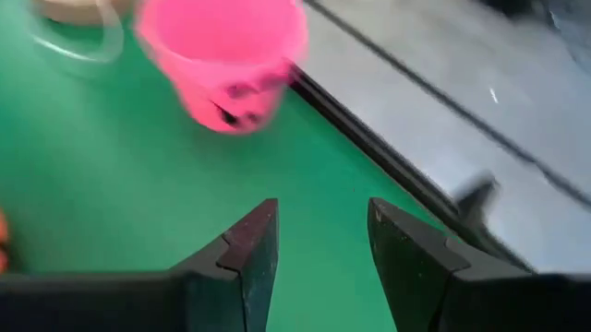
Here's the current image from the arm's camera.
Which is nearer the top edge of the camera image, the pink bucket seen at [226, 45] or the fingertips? The pink bucket seen at [226, 45].
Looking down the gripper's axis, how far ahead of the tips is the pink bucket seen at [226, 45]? About 298 millimetres.
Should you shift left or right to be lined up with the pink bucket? Left.
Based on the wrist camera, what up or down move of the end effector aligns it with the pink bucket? Up by 63 millimetres.
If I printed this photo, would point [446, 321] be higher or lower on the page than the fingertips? Lower.
